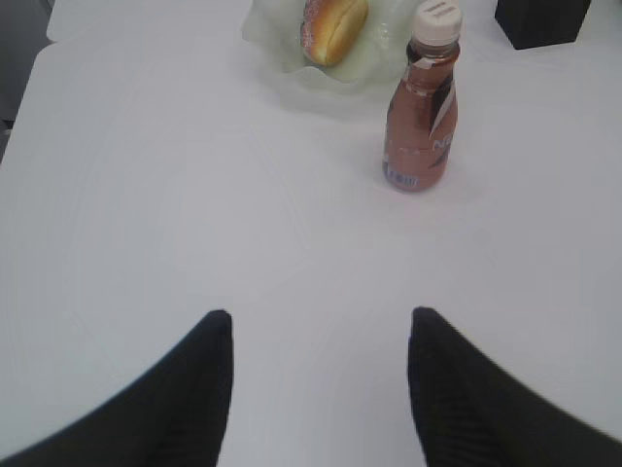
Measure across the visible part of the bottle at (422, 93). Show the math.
Physical size ≈ 4.4 cm
Endpoints: (396, 88), (454, 100)
Apparent size = sqrt((454 - 396)^2 + (100 - 88)^2) = 59 px
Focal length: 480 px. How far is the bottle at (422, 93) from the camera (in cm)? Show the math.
Distance = focal length * physical size / apparent size = 480 * 4.4 / 59 = 35.8 cm
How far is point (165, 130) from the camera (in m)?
0.497
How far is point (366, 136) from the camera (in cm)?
47.4
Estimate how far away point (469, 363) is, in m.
0.091
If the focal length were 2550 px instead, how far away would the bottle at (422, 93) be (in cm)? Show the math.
Distance = focal length * physical size / apparent size = 2550 * 4.4 / 59 = 190.2 cm
